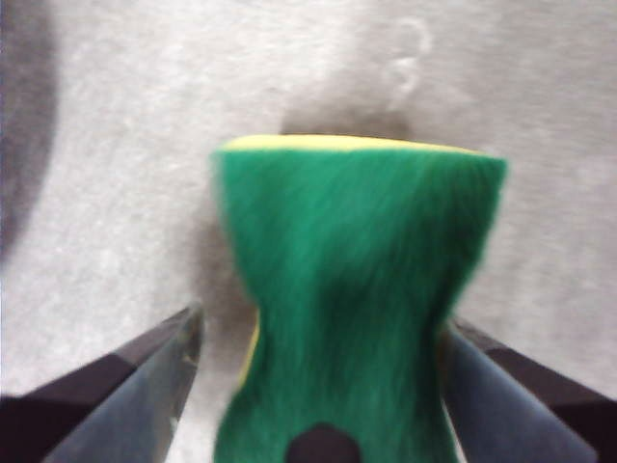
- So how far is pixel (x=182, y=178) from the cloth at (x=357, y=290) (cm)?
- 6.9 centimetres
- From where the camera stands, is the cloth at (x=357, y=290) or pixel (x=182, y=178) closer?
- the cloth at (x=357, y=290)
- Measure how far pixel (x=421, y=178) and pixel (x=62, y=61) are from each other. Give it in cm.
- 11.7 centimetres
